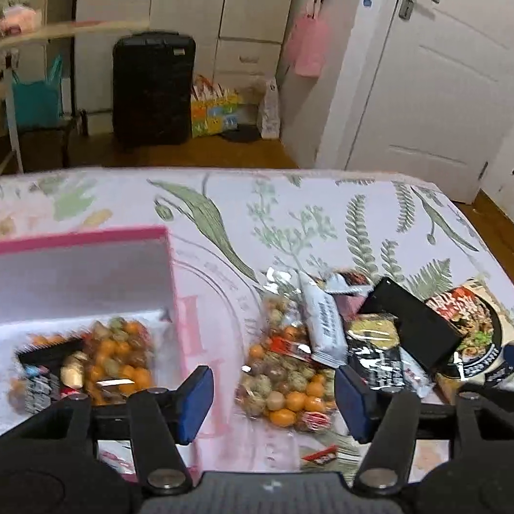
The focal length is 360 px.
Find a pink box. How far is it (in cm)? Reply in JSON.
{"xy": [110, 277], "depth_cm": 31.3}
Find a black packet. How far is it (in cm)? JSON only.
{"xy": [430, 338], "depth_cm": 34.3}
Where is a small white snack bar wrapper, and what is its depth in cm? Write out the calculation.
Position in the image: (323, 319)
Edge pixels: (306, 321), (339, 315)
Span in pixels = sqrt((339 - 306)**2 + (321 - 315)**2) = 34 px
Actual span ~ 3.2 cm
Distance = focal length * actual span / span in pixels = 360 * 3.2 / 34 = 33.9 cm
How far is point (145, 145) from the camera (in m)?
1.555
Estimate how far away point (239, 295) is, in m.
0.397
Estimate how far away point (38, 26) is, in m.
0.713
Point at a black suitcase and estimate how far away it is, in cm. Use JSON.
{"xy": [150, 63], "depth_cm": 126.3}
